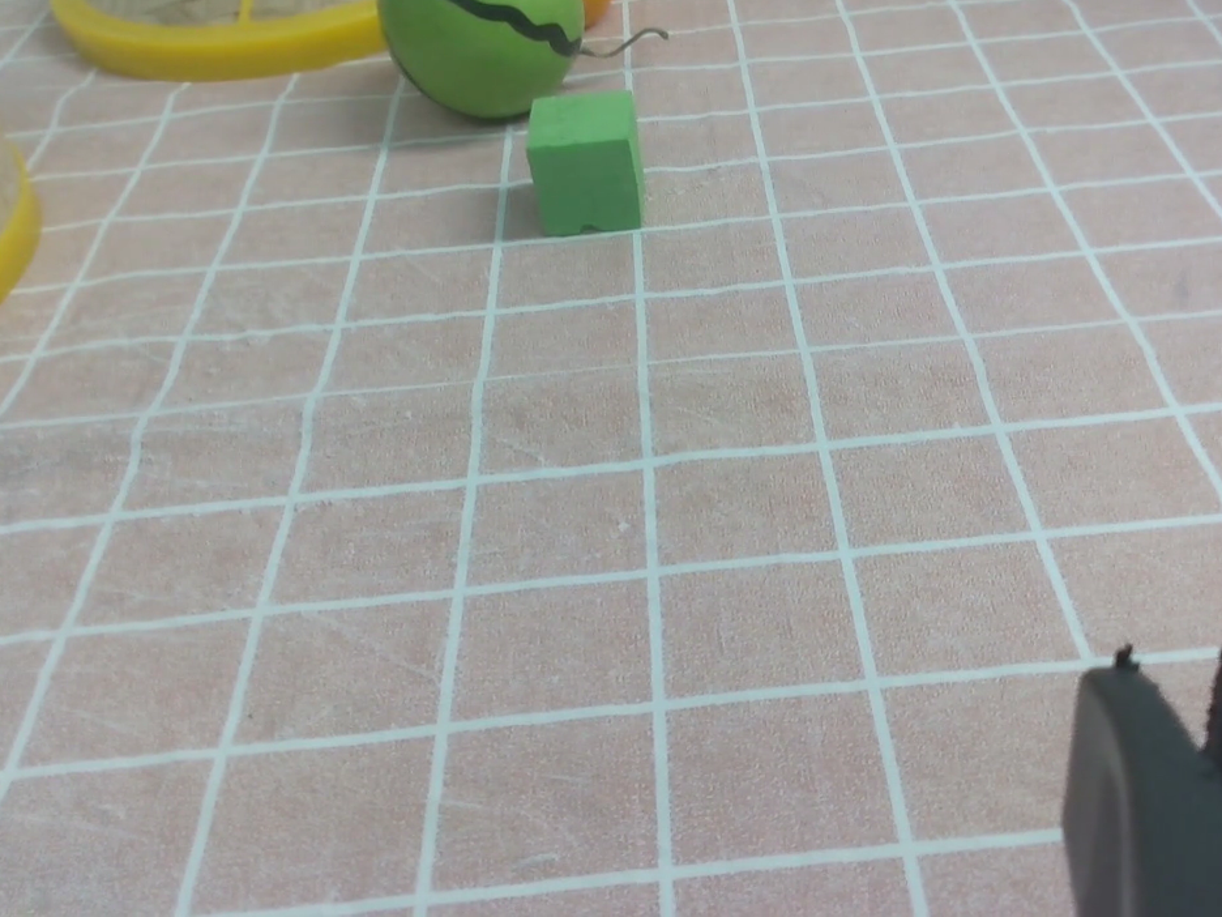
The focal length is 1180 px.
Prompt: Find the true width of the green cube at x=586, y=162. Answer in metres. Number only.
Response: 0.037

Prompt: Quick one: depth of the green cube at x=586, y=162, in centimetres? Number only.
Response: 39.6

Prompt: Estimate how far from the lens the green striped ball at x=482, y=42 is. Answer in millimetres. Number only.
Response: 440

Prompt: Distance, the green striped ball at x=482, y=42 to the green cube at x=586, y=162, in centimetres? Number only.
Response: 8.3

